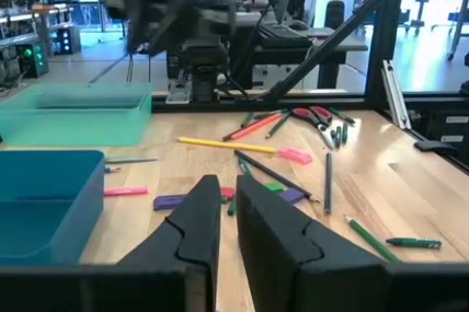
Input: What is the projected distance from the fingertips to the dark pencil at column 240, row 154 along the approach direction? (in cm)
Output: 41.1 cm in the pointing direction.
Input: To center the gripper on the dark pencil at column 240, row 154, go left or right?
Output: Right, that's it.
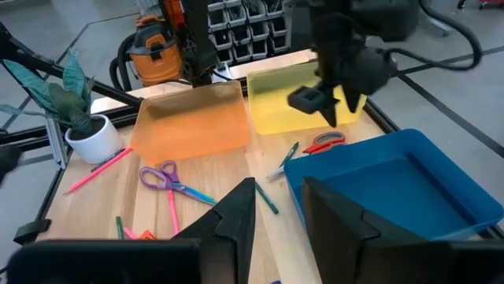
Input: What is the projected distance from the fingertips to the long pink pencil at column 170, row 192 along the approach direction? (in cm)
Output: 34.1 cm in the pointing direction.
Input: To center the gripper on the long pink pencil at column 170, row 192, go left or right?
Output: Left, that's it.
